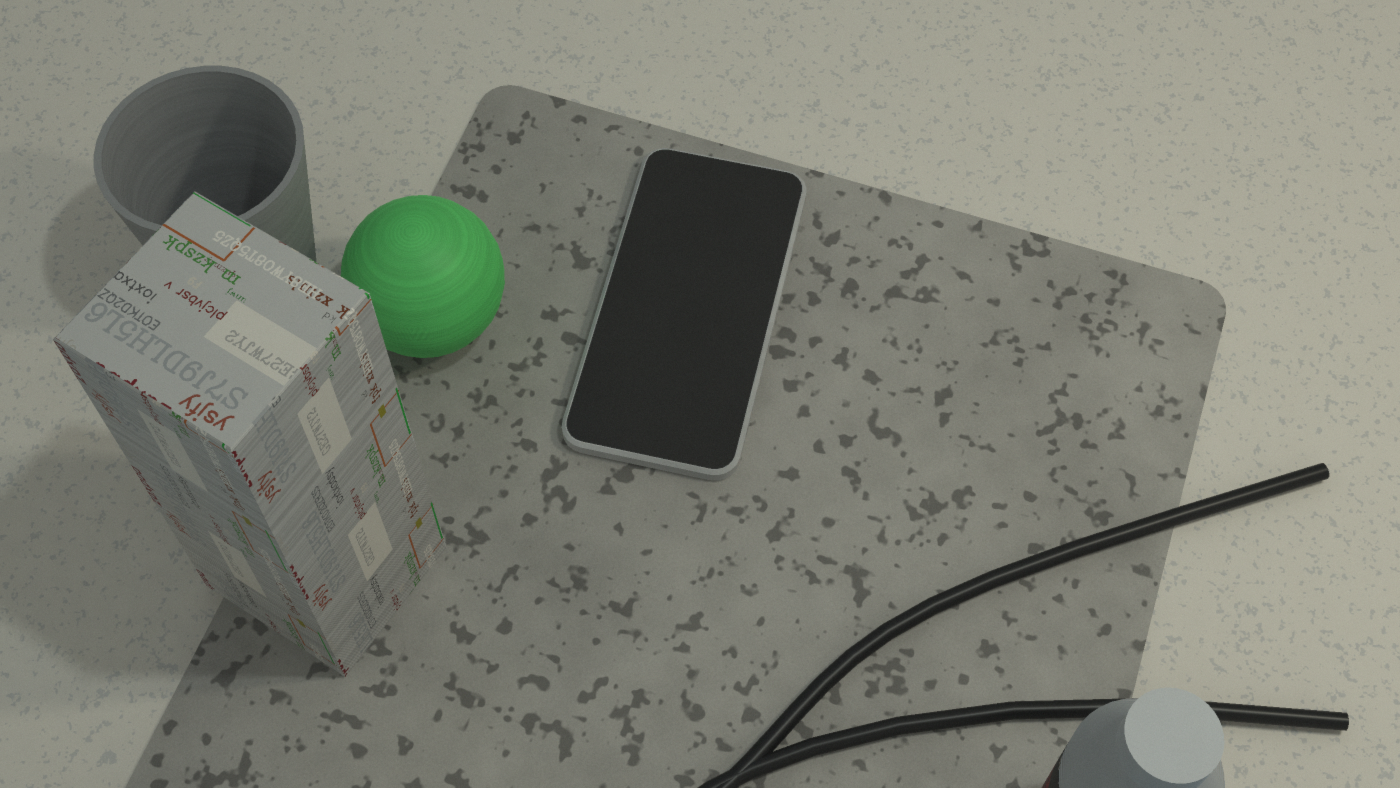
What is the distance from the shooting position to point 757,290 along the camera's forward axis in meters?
0.758

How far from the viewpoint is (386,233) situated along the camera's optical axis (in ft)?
2.306

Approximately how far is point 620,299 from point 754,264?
6.0cm

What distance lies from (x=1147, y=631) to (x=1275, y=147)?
0.249 m

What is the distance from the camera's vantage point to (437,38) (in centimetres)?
83.6

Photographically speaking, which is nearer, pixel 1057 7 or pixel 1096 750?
pixel 1096 750

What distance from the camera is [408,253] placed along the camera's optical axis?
69.8cm

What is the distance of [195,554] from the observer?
0.664 meters

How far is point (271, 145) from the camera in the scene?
28.89 inches

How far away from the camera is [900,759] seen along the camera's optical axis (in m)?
0.667

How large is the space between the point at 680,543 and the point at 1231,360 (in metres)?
0.248

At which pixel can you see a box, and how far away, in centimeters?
(263, 426), 52.4 centimeters

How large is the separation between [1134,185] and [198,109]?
0.406 metres

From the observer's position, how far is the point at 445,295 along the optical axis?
702 mm

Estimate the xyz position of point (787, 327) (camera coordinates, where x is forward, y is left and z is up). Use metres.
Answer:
(0.758, -0.037, 0.028)

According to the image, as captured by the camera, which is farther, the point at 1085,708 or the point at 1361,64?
the point at 1361,64

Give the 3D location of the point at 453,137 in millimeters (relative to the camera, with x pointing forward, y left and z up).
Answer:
(808, 112, 117)

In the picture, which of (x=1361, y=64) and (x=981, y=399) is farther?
(x=1361, y=64)
